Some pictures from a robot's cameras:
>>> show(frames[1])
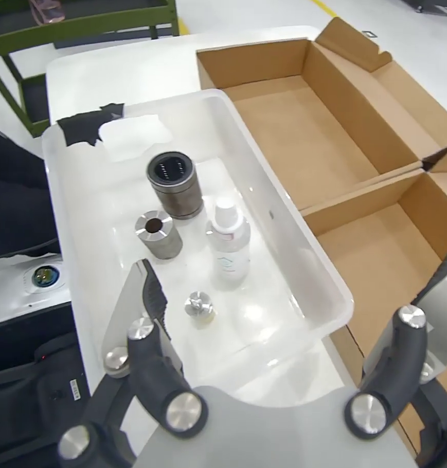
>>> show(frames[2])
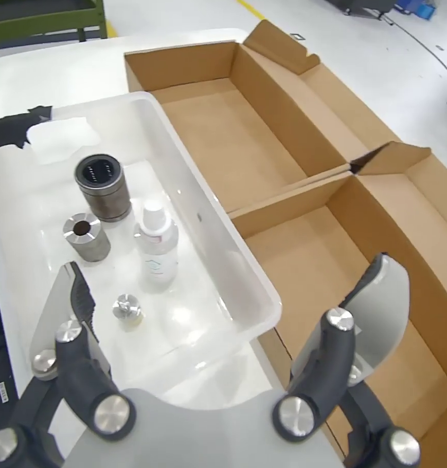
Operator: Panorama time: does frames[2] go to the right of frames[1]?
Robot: yes
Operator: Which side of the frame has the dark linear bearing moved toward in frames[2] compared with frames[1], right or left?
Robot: left
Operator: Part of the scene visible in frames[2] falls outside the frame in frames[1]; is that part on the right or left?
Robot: right
